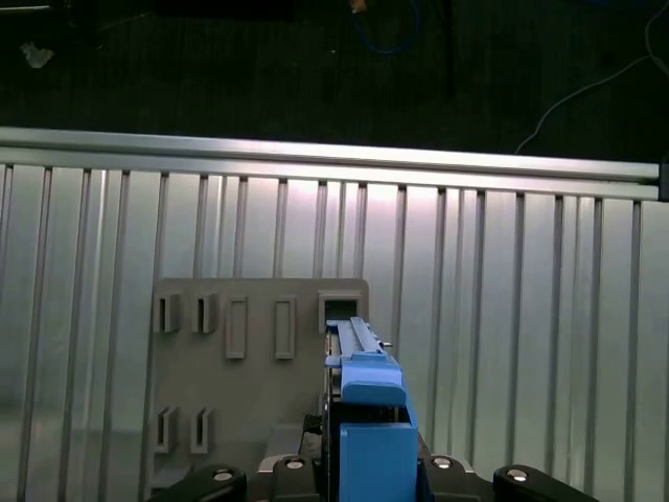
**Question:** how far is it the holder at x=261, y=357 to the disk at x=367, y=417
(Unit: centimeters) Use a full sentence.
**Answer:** A straight line from the holder at x=261, y=357 to the disk at x=367, y=417 would be 29.7 cm long.

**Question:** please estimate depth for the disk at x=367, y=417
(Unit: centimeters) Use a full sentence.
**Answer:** The depth at the disk at x=367, y=417 is 11.5 cm.

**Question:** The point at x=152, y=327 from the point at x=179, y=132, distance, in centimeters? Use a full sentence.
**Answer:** The estimated distance from the point at x=179, y=132 to the point at x=152, y=327 is 96.3 cm.

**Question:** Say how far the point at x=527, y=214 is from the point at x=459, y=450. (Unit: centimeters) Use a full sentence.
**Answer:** As the crow flies, the point at x=527, y=214 to the point at x=459, y=450 is 24.2 cm.

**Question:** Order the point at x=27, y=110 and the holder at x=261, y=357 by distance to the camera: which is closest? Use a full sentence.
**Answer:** In this photo, of the point at x=27, y=110 and the holder at x=261, y=357, the one closer to the camera is the holder at x=261, y=357.

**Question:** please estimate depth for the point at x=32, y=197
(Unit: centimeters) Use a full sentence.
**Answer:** The depth of the point at x=32, y=197 is 40.9 cm.

